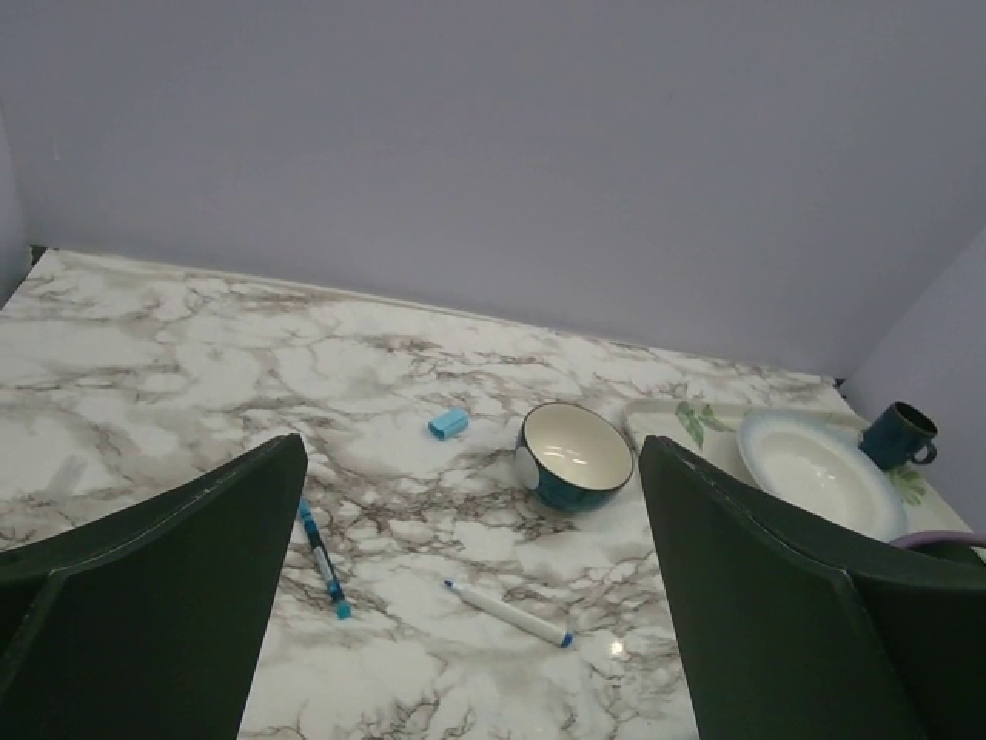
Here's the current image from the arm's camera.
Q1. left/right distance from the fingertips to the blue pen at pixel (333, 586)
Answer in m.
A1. Left: 0.118 m.

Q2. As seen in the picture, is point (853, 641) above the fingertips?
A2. No.

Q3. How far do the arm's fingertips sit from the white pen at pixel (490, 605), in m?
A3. 0.372 m.

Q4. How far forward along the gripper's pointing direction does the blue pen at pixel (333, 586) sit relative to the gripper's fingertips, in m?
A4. 0.090 m.

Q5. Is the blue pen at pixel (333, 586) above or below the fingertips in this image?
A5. Below.

